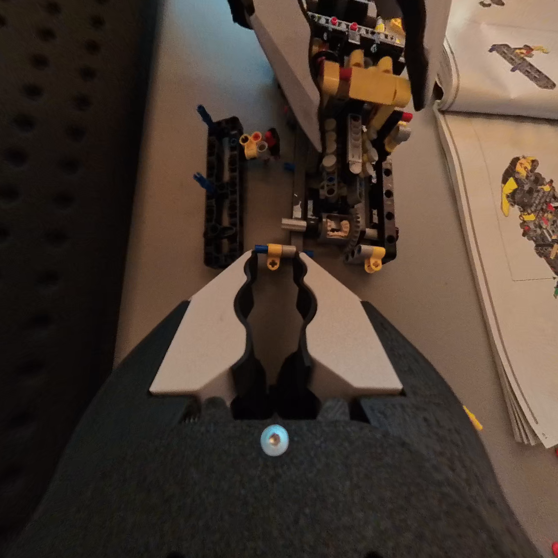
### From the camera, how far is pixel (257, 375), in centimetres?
Roughly 14.2cm from the viewpoint.

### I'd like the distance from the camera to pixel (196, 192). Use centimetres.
Depth: 16.2cm.

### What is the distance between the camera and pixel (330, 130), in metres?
Pixel (330, 130) sits about 0.139m away.

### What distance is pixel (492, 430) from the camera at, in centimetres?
It's roughly 15.6cm from the lens.

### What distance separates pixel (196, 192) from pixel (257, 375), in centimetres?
It's about 12.8cm.

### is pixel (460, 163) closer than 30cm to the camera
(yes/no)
yes

